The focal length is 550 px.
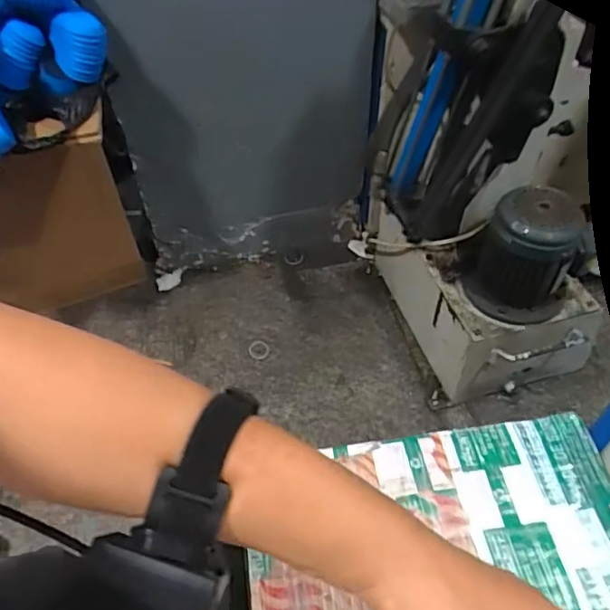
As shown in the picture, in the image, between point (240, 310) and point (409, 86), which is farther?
point (240, 310)

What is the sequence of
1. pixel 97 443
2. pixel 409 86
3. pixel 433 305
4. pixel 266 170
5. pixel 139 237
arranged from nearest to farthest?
pixel 97 443, pixel 409 86, pixel 433 305, pixel 266 170, pixel 139 237

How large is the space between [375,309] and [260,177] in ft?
1.523

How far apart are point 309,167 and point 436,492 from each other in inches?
44.51

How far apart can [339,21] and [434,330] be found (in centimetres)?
72.3

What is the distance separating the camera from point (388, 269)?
1.446m

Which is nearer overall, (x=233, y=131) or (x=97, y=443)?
(x=97, y=443)

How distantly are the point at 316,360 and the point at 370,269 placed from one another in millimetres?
334

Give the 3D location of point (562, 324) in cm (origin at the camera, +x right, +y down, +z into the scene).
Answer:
(54.1, 4.1, 116.3)

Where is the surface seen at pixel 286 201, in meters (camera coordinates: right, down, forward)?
(-0.051, -0.285, 1.524)

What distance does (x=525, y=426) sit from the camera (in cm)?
51.0

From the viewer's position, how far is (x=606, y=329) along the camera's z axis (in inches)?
55.39

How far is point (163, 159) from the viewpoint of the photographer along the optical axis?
135.6cm

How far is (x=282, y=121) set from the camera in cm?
136.4

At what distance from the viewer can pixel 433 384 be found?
1.309 metres

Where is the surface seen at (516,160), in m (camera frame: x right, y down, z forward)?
(0.411, -0.281, 1.078)

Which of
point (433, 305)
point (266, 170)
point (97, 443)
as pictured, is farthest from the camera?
point (266, 170)

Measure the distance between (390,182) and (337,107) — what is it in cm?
36.5

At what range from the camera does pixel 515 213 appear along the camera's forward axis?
104.6 centimetres

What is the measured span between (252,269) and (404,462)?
1.167 meters

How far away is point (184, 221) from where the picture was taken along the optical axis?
1511 millimetres

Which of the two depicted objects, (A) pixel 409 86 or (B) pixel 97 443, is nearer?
(B) pixel 97 443

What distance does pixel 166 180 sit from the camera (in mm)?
1413
